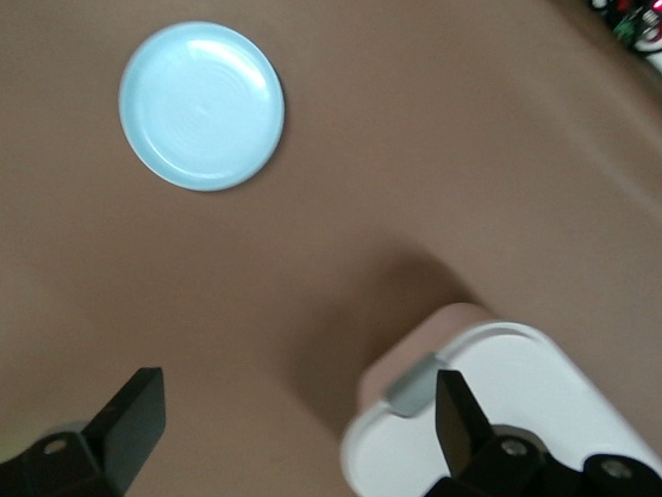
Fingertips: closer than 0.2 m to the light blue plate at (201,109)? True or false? False
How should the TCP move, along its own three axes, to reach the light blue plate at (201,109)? 0.138 m left; 0.159 m up; 0.386 m forward
